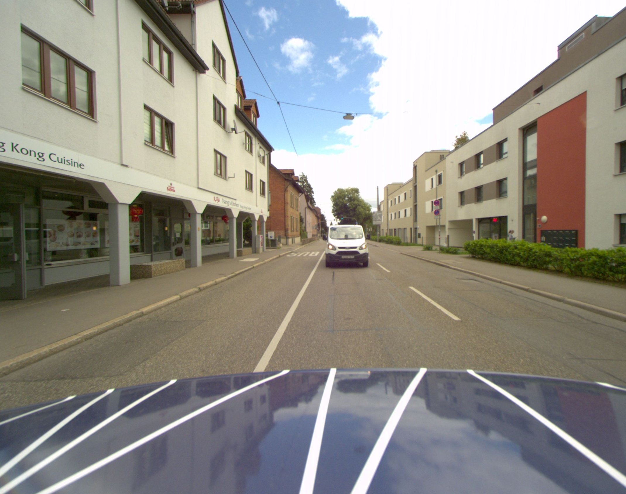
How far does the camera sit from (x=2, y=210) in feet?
22.7

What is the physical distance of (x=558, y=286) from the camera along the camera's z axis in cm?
749

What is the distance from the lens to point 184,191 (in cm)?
1142

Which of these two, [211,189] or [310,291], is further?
[211,189]

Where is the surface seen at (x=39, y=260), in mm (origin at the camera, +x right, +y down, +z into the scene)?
(-7985, 355, 8539)

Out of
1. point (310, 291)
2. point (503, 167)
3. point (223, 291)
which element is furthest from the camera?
point (503, 167)

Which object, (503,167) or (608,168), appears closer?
(608,168)

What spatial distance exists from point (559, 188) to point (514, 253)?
639 centimetres

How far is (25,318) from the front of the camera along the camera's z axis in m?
5.91

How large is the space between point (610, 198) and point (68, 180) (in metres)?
19.1

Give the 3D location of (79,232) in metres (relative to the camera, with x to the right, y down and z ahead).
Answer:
(-8.13, -0.55, 10.06)

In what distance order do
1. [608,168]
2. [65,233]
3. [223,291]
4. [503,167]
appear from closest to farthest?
[223,291], [65,233], [608,168], [503,167]

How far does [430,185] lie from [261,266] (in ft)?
87.9

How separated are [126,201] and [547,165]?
1993cm

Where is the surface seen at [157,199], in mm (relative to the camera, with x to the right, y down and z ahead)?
(-5790, -1798, 10432)

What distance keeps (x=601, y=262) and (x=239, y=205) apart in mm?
16761

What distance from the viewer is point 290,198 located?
3571cm

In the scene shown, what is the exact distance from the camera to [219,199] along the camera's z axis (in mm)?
14671

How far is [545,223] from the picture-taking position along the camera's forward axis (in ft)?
46.3

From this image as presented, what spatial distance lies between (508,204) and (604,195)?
6576mm

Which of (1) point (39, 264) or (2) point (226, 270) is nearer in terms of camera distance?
(1) point (39, 264)

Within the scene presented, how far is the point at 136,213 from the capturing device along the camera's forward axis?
10.6 meters

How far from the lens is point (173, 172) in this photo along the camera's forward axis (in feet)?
34.9
